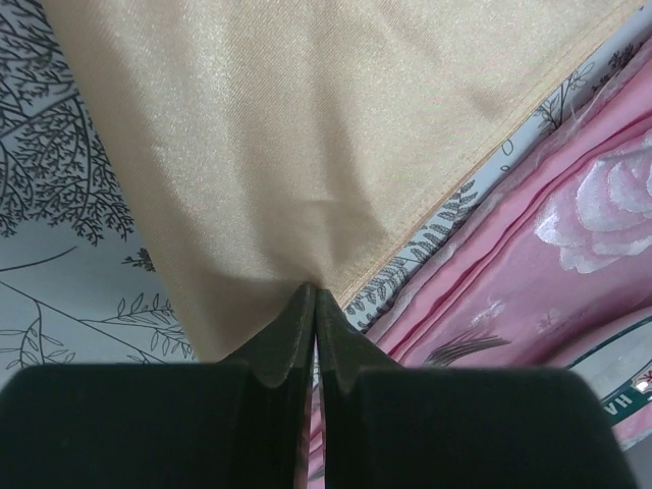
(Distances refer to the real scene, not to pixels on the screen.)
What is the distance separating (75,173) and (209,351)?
3.06 inches

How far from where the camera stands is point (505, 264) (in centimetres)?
16.5

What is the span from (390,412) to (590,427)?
0.051ft

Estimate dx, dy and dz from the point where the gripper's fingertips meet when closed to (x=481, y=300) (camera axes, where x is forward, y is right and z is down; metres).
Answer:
(0.028, 0.074, 0.005)

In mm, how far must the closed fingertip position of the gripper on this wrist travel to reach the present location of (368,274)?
22

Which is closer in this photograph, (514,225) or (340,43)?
(340,43)

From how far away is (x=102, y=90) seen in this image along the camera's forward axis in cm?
8.8

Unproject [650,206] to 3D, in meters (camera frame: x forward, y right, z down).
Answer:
(0.172, 0.145, -0.018)

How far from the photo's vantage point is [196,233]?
0.386 ft

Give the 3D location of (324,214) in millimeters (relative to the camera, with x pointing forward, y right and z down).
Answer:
(131, 2, -11)

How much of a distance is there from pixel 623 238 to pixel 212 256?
18.9 cm

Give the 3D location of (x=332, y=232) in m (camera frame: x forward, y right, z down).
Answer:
(0.136, 0.005, -0.005)

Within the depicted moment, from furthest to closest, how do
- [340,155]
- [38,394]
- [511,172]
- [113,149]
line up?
[511,172] > [340,155] > [113,149] > [38,394]

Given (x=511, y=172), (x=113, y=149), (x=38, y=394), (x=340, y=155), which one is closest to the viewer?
(x=38, y=394)

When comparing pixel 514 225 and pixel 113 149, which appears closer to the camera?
pixel 113 149

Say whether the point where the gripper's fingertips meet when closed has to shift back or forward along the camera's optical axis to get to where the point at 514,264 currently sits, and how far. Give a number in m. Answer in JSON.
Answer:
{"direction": "forward", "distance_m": 0.019}

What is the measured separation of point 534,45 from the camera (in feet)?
0.383

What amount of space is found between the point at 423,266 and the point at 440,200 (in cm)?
3.2

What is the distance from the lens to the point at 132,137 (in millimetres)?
96

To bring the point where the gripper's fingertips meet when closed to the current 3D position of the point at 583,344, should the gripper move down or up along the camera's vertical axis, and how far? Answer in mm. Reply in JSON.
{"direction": "down", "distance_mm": 38}

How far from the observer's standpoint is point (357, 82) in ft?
0.347

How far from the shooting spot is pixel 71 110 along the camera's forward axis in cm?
8.9

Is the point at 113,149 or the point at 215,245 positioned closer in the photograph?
the point at 113,149

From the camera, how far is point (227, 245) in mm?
124

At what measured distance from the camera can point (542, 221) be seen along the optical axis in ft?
0.509

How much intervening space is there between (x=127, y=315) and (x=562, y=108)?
0.163 meters

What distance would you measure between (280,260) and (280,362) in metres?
0.059
